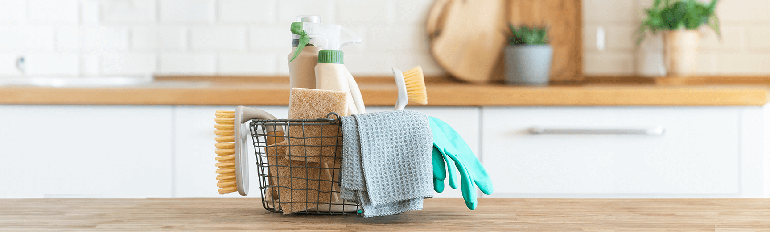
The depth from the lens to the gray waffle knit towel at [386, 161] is 38.1 inches.
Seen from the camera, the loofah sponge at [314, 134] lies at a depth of 38.8 inches.
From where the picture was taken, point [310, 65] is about 42.3 inches away.
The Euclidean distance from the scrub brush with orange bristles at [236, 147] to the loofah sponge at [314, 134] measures 4.7 inches.
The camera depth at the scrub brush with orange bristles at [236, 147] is 39.4 inches.
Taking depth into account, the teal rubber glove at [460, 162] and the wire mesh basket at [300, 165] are 9.4 inches apart.
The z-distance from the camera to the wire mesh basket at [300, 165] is 39.7 inches.
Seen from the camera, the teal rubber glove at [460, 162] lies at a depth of 39.0 inches.
